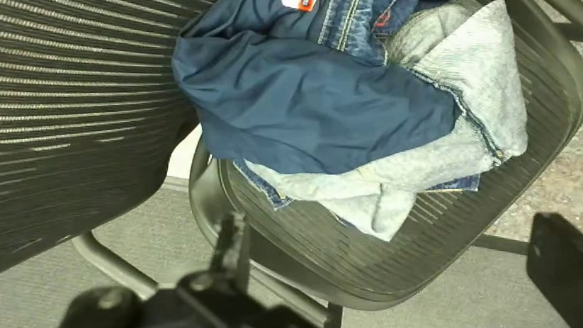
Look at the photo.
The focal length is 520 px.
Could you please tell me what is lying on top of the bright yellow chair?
The chair is dark, not yellow; crumpled clothing is on it.
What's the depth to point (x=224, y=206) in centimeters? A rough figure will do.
About 76 centimeters.
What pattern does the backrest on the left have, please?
Thin parallel ridges or slats
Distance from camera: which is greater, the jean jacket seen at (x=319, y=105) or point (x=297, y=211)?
Point (x=297, y=211) is further.
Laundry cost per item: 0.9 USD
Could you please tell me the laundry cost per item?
The laundry cost per item is 0.9 USD.
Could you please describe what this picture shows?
A crumpled denim garment with a navy blue lining lies on the seat of a dark chair that has a ribbed back, seen from above.
